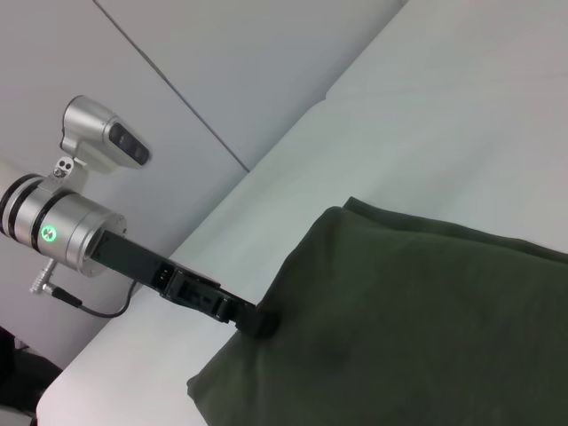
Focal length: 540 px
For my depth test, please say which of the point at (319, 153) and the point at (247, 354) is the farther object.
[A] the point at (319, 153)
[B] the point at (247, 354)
A
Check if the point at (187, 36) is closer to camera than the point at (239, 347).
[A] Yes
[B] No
B
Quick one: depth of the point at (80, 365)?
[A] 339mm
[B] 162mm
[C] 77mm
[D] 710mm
D
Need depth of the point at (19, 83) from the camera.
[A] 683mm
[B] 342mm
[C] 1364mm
A
